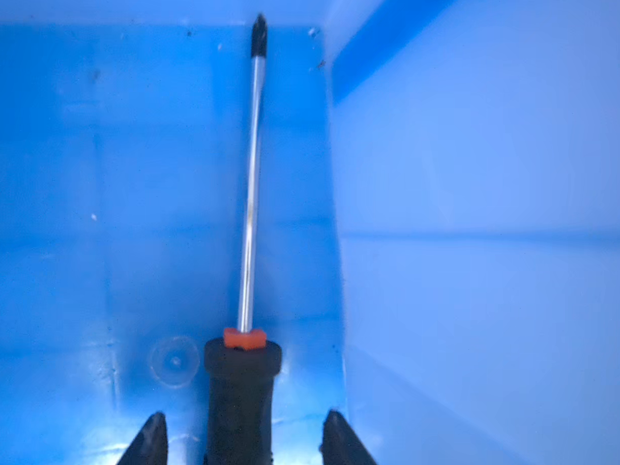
Find the distance between the surface at x=239, y=153 and the screwdriver @ x=247, y=285. Give it in cm. Number only.
Answer:
4.4
Camera distance of the surface at x=335, y=456? Give it in cm. Number only.
Answer:
8.8
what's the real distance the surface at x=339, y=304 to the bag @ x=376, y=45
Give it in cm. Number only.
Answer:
no bag in this image
